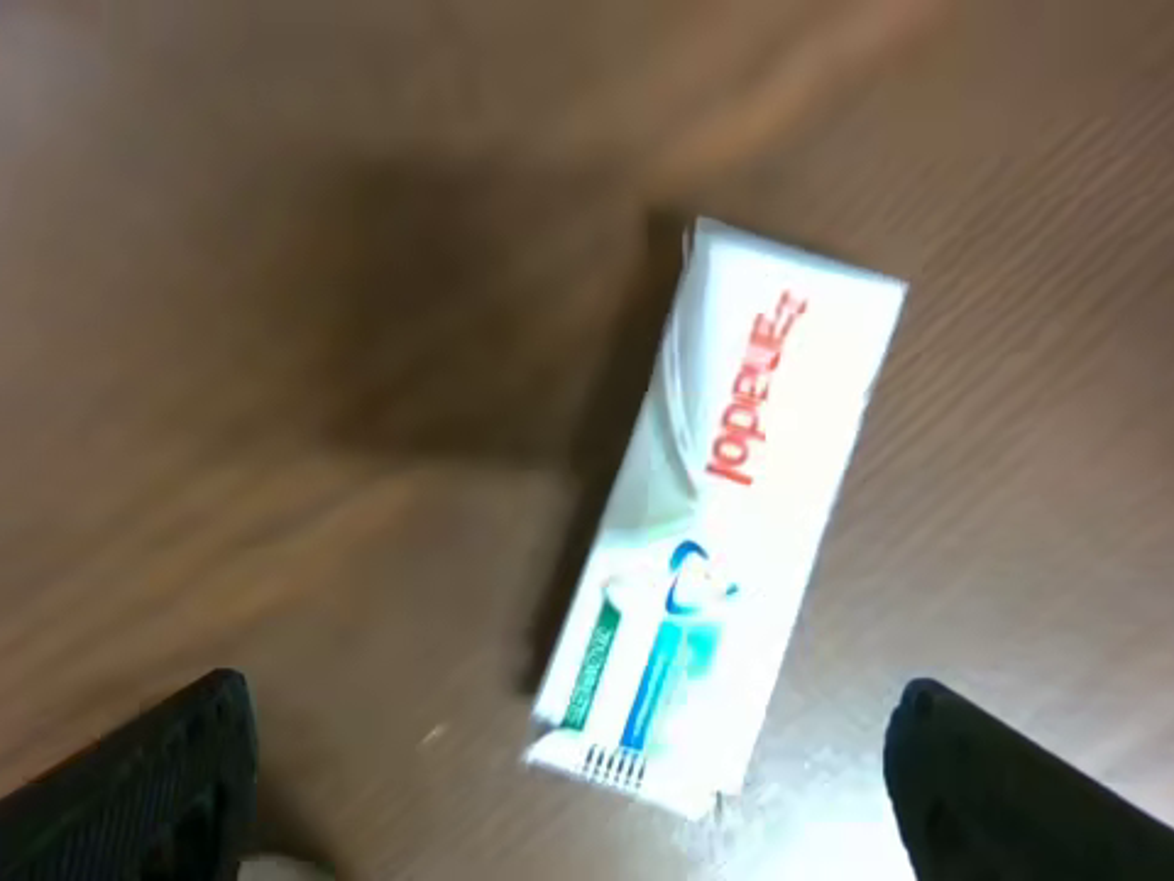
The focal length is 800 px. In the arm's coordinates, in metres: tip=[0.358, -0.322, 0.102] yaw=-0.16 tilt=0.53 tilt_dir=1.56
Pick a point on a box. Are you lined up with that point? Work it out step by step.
Box: at (730, 529)
Where the gripper would land: (601, 621)
Gap right in the picture ~ 0.027 m
Gap up in the picture ~ 0.021 m
Picture right, in the arm's axes = (cos(yaw), sin(yaw)) = (cos(-0.16), sin(-0.16)) = (0.987, -0.159)
Picture up, in the arm's axes = (-sin(yaw), cos(yaw)) = (0.159, 0.987)
Move = gap right * picture right + gap up * picture up = 0.027 * (0.987, -0.159) + 0.021 * (0.159, 0.987) = (0.030, 0.016) m
New position = tip + move = (0.358, -0.322) + (0.030, 0.016) = (0.388, -0.306) m
Length of the move = sqrt(0.030**2 + 0.016**2) = 0.034 m
Lined up (within 0.02 m)? 0.034 >= 0.02, so no
